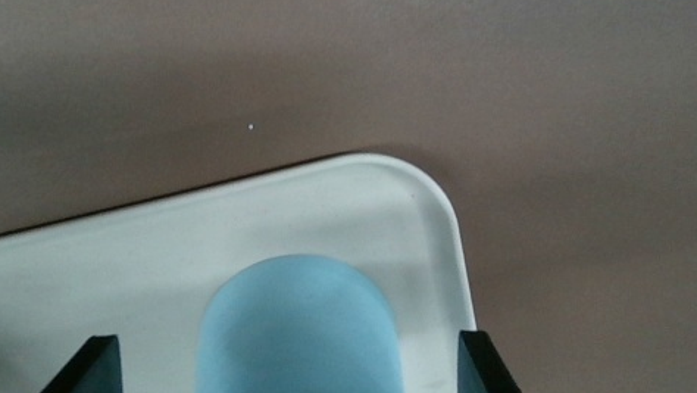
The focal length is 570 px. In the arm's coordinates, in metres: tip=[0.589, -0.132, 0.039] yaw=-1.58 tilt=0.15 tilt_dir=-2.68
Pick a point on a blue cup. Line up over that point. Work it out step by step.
Blue cup: pixel (302, 367)
Where the gripper would land: (292, 344)
Gap right in the image: about 0.003 m
Gap up in the image: about -0.003 m
Image right, in the arm's axes = (cos(yaw), sin(yaw)) = (cos(-1.58), sin(-1.58)) = (-0.009, -1.000)
Image up, in the arm's axes = (-sin(yaw), cos(yaw)) = (1.000, -0.009)
Move = gap right * image right + gap up * image up = 0.003 * (-0.009, -1.000) + (-0.003) * (1.000, -0.009) = (-0.003, -0.003) m
Target = tip + move = (0.589, -0.132) + (-0.003, -0.003) = (0.586, -0.135) m
Distance to move = sqrt((-0.003)^2 + (-0.003)^2) = 0.004 m
Lined up before the move (within 0.02 m)? 0.004 < 0.02, so yes
